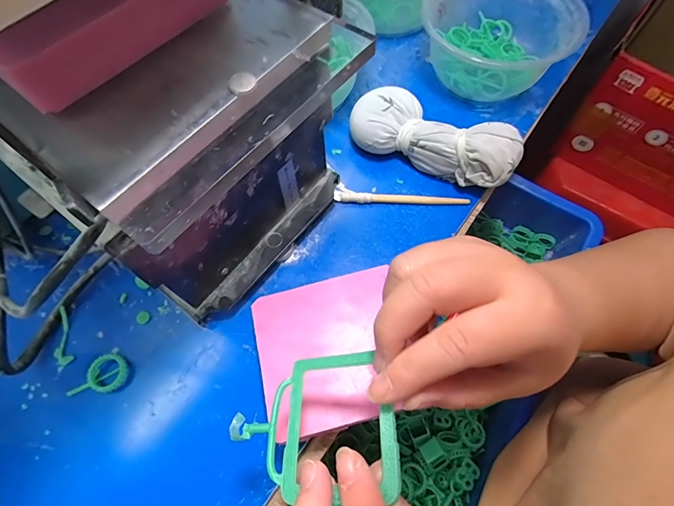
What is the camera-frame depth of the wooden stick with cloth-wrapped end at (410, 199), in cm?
30.2
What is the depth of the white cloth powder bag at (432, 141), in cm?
30.4
